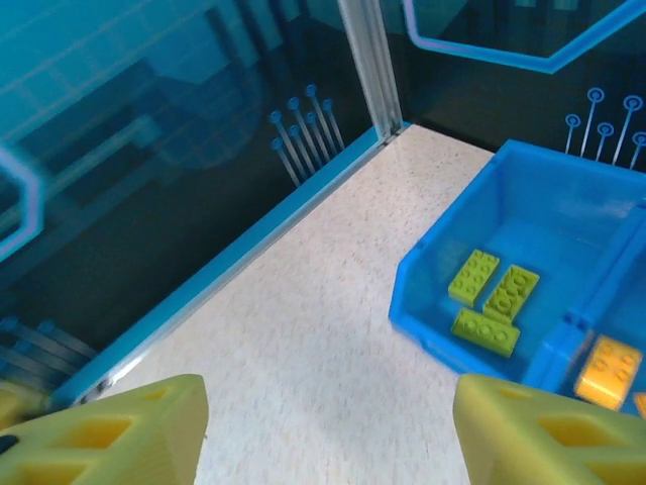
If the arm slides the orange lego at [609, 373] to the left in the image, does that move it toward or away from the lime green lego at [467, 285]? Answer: toward
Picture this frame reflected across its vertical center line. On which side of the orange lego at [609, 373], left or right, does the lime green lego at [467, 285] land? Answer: right
